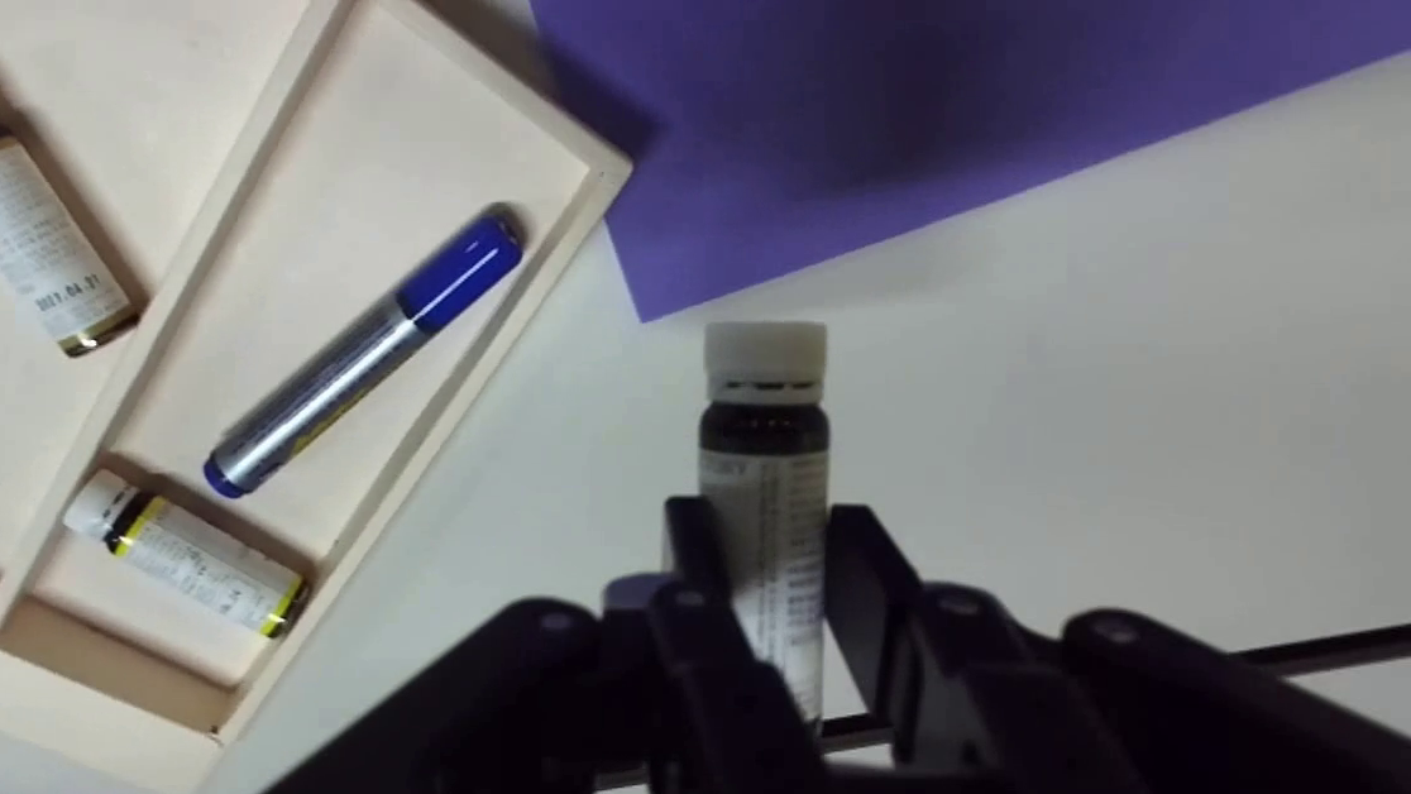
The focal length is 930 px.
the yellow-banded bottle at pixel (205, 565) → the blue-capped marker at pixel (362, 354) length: 93 mm.
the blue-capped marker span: 131 mm.
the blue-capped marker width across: 19 mm.
